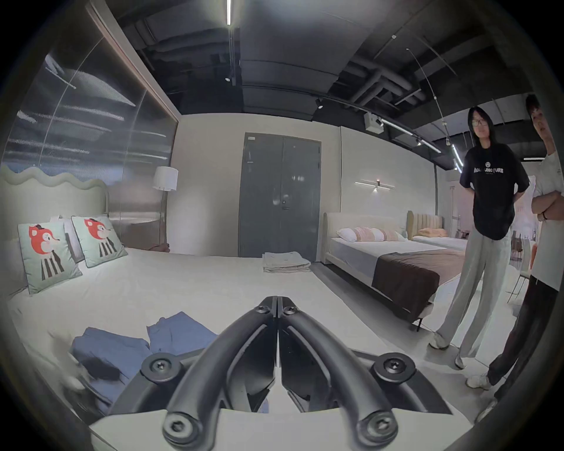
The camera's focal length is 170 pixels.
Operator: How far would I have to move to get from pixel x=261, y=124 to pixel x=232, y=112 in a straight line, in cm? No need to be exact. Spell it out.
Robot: sixty-three centimetres
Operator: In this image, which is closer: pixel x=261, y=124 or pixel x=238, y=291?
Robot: pixel x=238, y=291
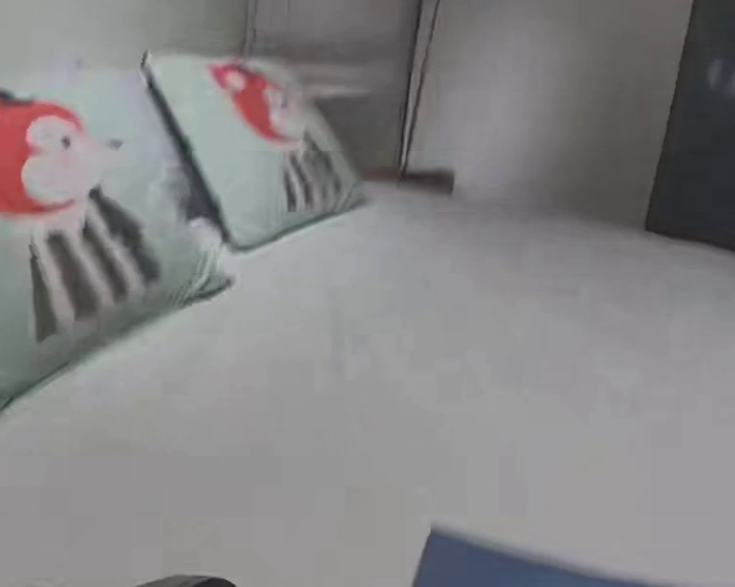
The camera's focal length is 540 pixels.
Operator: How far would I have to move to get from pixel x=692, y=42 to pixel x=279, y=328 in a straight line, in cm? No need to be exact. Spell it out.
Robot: two hundred sixty centimetres
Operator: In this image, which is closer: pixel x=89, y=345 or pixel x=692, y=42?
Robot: pixel x=89, y=345
